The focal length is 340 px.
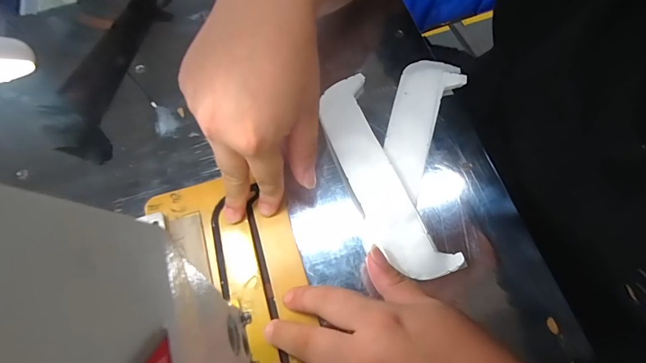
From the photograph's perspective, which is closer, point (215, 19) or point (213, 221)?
point (215, 19)

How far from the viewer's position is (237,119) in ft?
0.67

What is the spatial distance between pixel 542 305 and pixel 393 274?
8.37 inches

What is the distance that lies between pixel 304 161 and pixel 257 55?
85 millimetres

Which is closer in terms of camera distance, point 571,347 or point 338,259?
point 338,259

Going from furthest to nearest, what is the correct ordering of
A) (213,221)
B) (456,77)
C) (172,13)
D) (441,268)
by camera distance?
(172,13) → (456,77) → (213,221) → (441,268)

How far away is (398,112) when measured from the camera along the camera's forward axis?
312 mm

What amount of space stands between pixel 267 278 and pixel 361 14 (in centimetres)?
29.0

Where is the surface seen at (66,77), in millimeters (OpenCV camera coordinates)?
(-241, -98, 317)

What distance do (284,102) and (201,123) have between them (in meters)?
0.05

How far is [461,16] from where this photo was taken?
27.30 inches

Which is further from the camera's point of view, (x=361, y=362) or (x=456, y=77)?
(x=456, y=77)

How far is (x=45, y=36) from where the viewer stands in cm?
34.4

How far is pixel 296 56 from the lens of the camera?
0.684 feet

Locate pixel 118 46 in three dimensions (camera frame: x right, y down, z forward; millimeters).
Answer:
(-215, -142, 354)

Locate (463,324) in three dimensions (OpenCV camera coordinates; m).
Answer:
(0.083, 0.085, 0.199)

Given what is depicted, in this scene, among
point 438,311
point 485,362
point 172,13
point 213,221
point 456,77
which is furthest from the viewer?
point 172,13

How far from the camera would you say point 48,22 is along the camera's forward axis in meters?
0.37

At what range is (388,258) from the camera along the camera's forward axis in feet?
0.85

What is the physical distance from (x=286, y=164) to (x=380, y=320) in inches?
4.84

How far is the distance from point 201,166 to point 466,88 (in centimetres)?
26.6

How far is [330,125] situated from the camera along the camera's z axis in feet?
1.03

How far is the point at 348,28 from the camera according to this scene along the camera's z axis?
1.197 ft
